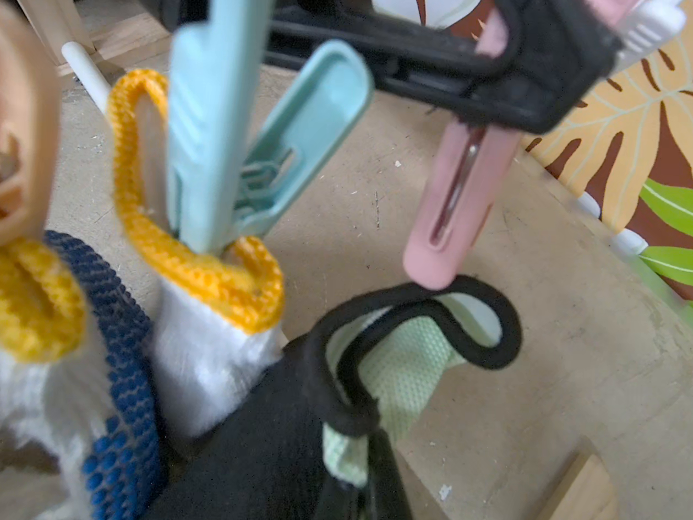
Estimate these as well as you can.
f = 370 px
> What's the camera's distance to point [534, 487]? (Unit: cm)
Point [534, 487] sits about 22.2cm away.
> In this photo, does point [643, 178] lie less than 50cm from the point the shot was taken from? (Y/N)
Y
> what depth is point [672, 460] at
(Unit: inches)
I'd estimate 9.5in.
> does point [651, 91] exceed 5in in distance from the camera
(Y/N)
Y
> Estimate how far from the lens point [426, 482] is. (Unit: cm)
21.4cm from the camera.
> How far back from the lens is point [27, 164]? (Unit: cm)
That's 7.9cm.
